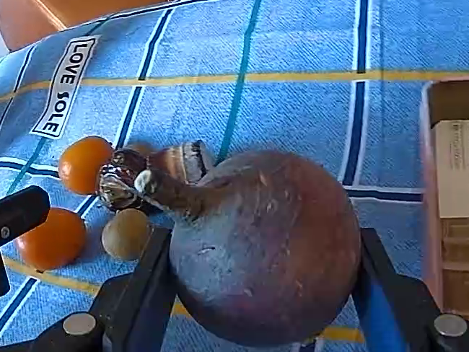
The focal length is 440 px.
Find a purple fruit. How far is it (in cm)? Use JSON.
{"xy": [265, 237], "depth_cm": 9.0}
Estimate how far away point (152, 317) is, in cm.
8.3
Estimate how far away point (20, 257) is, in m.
0.232
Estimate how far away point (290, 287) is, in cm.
8.8
